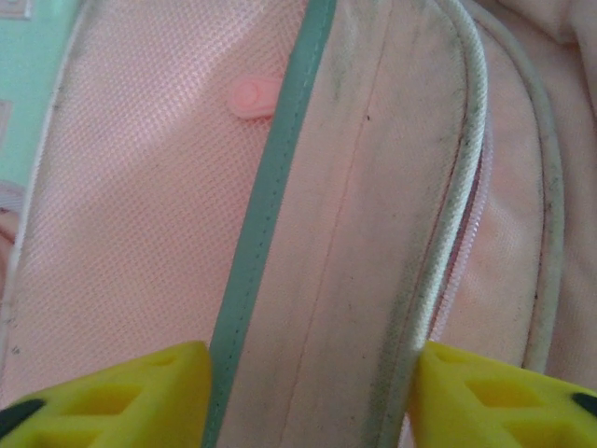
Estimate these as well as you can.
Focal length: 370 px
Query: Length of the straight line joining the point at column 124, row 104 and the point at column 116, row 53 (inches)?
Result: 0.8 inches.
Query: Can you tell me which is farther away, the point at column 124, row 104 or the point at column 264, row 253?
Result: The point at column 124, row 104.
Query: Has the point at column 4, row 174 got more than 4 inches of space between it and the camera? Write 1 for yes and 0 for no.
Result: 1
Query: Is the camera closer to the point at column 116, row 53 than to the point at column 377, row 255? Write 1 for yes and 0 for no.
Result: 0
